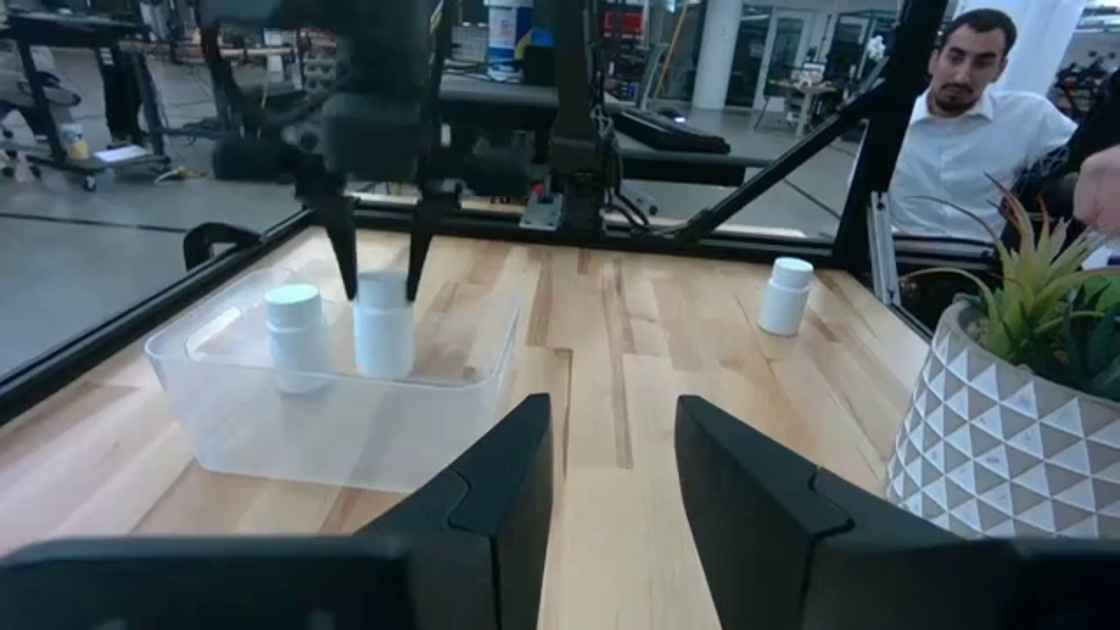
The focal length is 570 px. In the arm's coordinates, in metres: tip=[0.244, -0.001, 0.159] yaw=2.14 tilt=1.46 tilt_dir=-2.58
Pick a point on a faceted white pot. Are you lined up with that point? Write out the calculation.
Faceted white pot: at (1005, 462)
Going straight down, the gripper lands: below the picture
Offset right in the picture ≈ 0.217 m
Offset up in the picture ≈ 0.129 m
Picture right, in the arm's axes = (cos(yaw), sin(yaw)) = (cos(2.14), sin(2.14)) = (-0.539, 0.842)
Picture up, in the arm's axes = (-sin(yaw), cos(yaw)) = (-0.842, -0.539)
Move = offset right · picture right + offset up · picture up = 0.217 · (-0.539, 0.842) + 0.129 · (-0.842, -0.539) = (-0.226, 0.113) m
Goal = tip + move = (0.244, -0.001) + (-0.226, 0.113) = (0.018, 0.112) m
Distance to move = √((-0.226)² + 0.113²) = 0.253 m
Lined up (within 0.02 m)? 0.253 ≥ 0.02, so no
